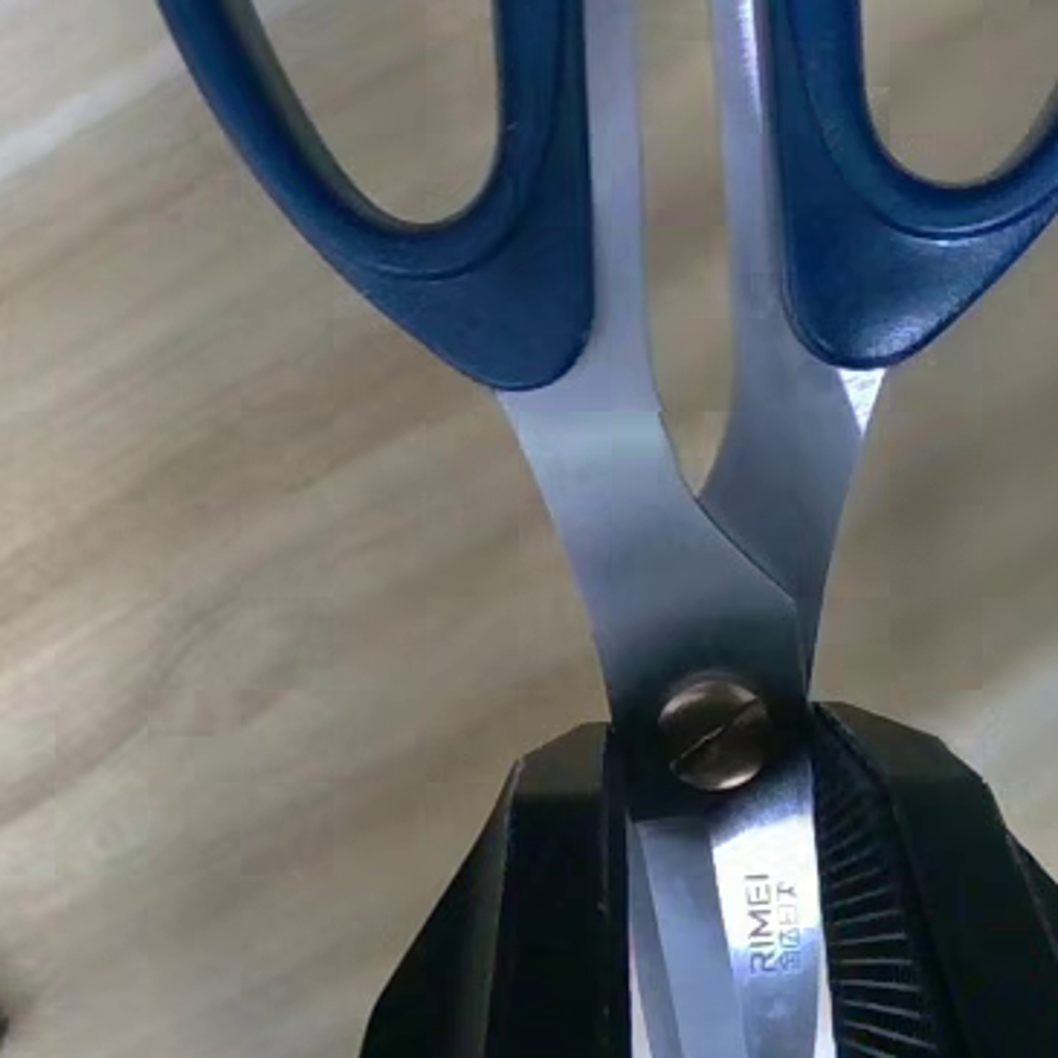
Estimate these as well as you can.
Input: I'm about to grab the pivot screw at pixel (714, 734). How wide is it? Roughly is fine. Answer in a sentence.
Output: To fit around the pivot screw at pixel (714, 734), the fingers should spread 1 centimeter.
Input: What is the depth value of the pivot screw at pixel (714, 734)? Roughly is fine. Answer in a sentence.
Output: The pivot screw at pixel (714, 734) has a depth from the camera of 10 centimeters.
